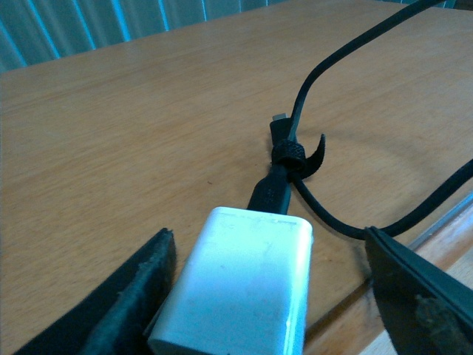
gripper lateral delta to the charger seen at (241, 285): left: 0.8 centimeters
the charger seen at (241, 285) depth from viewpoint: 8.1 centimeters
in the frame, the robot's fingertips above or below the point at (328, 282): above
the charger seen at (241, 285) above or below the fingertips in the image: below
